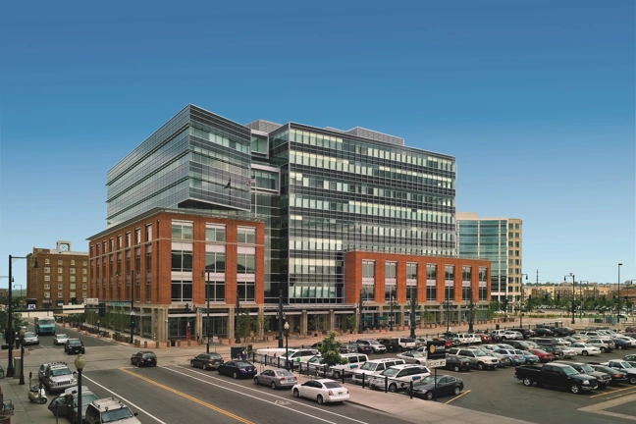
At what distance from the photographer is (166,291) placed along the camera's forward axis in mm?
68750

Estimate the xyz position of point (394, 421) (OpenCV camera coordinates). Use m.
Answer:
(3.78, 10.41, 27.23)

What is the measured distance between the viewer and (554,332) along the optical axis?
77.8 meters

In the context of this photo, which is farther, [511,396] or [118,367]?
[118,367]

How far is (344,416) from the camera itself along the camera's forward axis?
28.2 m

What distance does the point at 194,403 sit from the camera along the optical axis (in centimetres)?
3097

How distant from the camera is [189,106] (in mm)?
75875

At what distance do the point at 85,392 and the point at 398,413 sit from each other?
16999 millimetres

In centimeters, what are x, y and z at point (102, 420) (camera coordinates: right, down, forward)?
(-910, 881, 2316)

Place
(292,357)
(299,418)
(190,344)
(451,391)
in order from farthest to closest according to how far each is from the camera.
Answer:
(190,344) > (292,357) > (451,391) > (299,418)

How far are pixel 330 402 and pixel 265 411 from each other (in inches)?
169

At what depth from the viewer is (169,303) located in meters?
68.9

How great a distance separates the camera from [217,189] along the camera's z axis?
261 ft

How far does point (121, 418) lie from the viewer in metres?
23.5

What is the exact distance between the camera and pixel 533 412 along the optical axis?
2927 centimetres

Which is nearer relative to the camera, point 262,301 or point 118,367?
point 118,367

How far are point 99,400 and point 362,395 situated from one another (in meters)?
15.7

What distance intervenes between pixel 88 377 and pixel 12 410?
663 inches

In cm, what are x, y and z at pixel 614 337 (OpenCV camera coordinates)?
(3576, 1507, 6600)

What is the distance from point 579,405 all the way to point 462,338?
111 ft

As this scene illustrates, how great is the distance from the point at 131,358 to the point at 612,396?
129 feet

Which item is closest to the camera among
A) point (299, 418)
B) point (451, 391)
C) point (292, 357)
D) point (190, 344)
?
point (299, 418)

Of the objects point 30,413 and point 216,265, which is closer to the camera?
point 30,413
